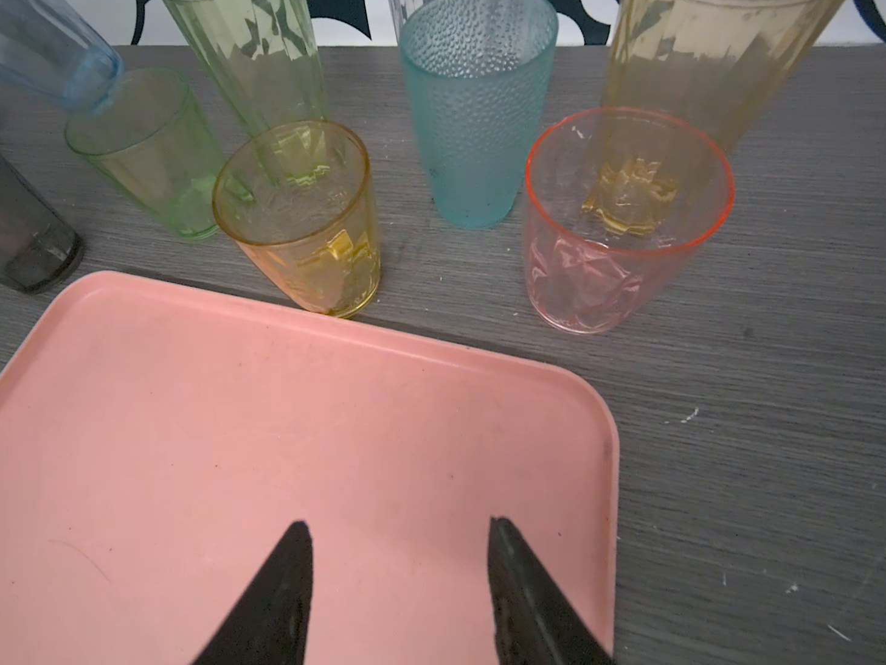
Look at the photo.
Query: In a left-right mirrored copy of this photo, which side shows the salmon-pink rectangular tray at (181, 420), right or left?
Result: right
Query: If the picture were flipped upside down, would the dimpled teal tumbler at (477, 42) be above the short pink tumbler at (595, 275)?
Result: no
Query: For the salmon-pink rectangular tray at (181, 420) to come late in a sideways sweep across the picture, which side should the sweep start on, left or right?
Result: right
